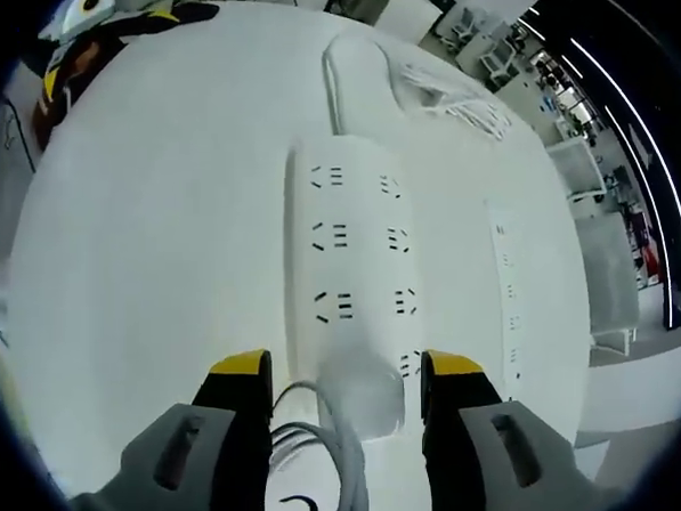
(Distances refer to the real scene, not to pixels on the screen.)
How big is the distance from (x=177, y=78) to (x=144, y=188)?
0.16 metres

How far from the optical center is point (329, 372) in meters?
0.14

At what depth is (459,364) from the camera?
85 mm

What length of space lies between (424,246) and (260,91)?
23.8 centimetres

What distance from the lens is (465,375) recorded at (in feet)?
0.25

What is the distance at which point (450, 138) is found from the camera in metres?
0.29

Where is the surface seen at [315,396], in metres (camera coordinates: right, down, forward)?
(-0.019, 0.103, 0.154)

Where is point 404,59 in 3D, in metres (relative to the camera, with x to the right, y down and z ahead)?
(0.120, -0.373, 0.336)

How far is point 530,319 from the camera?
0.27 meters

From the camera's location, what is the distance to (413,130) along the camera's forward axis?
0.27 metres

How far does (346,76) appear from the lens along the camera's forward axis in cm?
25.8

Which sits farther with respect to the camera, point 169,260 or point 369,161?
point 369,161

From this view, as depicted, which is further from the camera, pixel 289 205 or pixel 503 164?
pixel 503 164

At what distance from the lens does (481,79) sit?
7.195 ft

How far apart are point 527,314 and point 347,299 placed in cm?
29.5

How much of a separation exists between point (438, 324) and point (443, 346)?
0.87 inches

